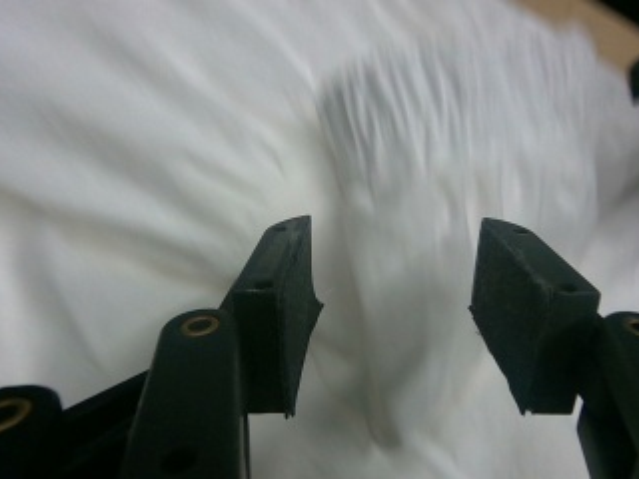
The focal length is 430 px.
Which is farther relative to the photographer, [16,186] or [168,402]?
[16,186]

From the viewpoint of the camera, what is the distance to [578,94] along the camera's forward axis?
30.6cm

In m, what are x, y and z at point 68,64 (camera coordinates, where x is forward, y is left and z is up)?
(0.251, 0.139, 0.098)

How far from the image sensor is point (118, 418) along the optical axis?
68mm

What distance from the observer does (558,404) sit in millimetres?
74

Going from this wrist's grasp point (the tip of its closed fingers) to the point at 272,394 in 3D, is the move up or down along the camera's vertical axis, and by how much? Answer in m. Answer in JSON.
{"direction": "down", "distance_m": 0.022}

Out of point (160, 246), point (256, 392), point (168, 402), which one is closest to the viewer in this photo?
point (168, 402)

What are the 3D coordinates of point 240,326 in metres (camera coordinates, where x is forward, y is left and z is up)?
(0.077, 0.014, -0.015)

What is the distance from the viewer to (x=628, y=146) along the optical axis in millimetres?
281

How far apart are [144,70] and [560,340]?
0.857ft

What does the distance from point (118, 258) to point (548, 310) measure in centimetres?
16.8

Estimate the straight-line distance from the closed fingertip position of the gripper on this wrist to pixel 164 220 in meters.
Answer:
0.124

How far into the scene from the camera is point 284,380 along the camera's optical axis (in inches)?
3.18

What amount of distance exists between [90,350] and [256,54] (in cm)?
20.3

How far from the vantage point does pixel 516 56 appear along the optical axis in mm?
322

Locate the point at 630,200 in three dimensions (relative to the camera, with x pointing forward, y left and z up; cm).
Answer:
(25.4, -19.4, 2.4)

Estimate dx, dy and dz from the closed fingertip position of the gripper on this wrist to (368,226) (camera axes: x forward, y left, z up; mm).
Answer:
(100, -5, 13)

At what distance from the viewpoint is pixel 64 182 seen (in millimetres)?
204

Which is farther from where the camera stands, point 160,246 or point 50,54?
point 50,54

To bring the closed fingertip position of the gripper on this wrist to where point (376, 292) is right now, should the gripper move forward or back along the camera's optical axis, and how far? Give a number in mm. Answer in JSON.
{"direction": "forward", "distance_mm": 80}

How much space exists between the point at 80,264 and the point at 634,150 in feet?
1.104

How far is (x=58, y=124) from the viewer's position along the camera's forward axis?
8.81 inches

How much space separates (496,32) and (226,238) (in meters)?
0.297

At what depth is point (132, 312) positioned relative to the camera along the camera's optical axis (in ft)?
0.572

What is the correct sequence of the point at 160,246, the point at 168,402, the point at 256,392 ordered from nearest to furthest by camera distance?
the point at 168,402 < the point at 256,392 < the point at 160,246

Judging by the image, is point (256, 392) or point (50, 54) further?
point (50, 54)

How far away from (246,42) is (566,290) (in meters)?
0.276
